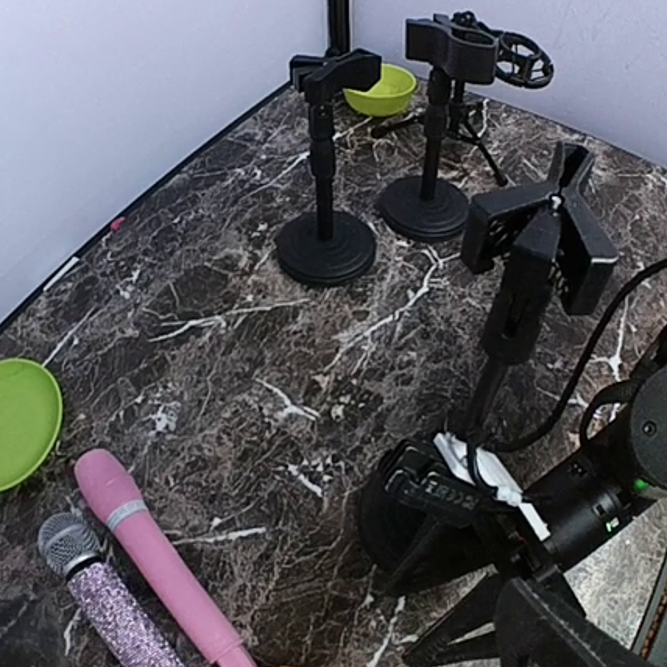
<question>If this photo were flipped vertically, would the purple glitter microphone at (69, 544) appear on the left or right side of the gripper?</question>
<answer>left</answer>
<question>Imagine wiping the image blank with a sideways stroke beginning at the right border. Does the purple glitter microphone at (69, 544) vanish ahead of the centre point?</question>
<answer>no</answer>
